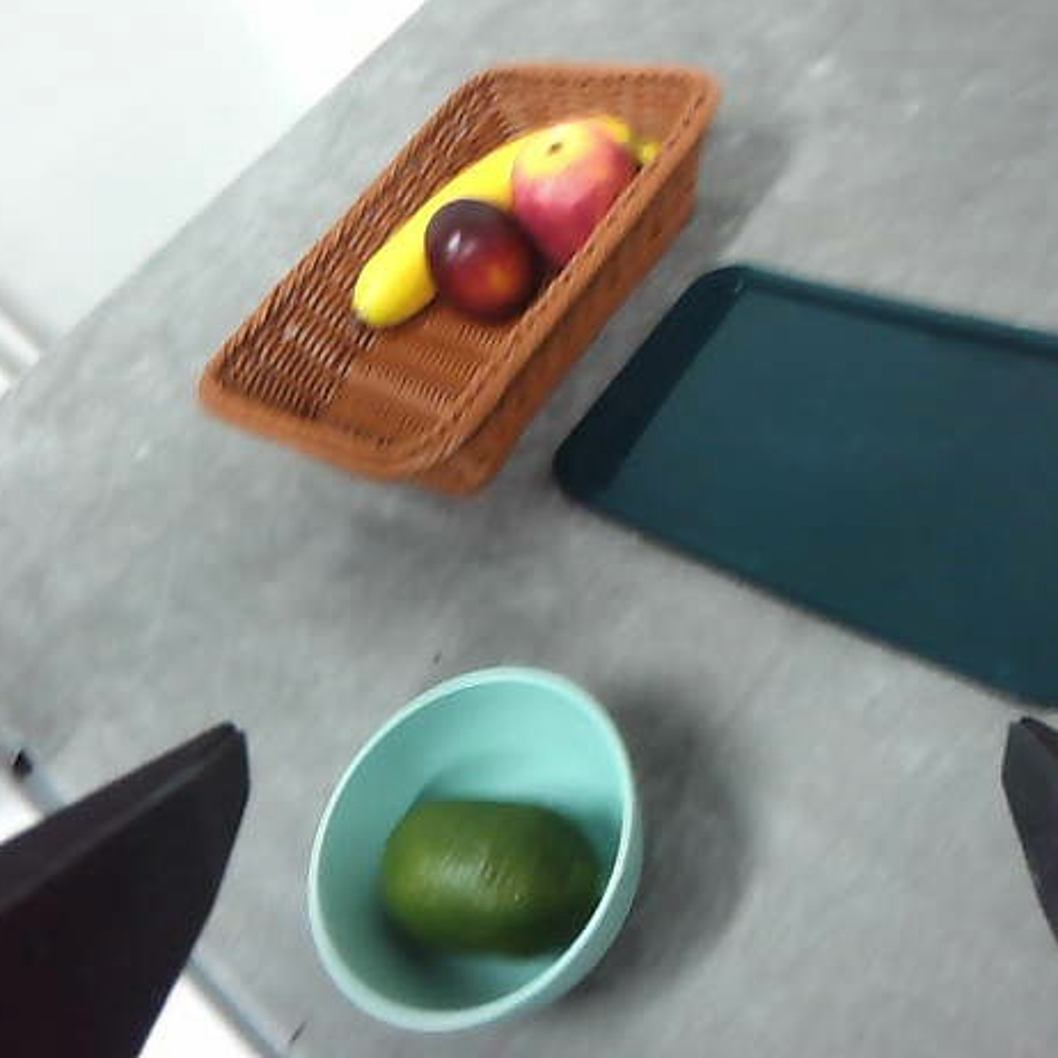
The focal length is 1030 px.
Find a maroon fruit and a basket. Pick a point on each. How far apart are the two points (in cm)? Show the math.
Maroon fruit: pixel (482, 253), depth ≈ 53.9 cm
Basket: pixel (333, 374), depth ≈ 59.6 cm
Gap across the image ≈ 10.9 cm
Depth gap = 59.6 - 53.9 = 5.7 cm
Total distance = √(gap across the image² + depth gap²) = √(10.9² + 5.7²) = 12.3 cm
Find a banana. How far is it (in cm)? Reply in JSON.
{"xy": [399, 275], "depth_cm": 57.3}
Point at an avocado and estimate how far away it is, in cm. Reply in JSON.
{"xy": [486, 873], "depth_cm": 34.2}
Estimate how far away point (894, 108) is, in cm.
58.4
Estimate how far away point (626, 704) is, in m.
0.423
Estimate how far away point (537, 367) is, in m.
0.513
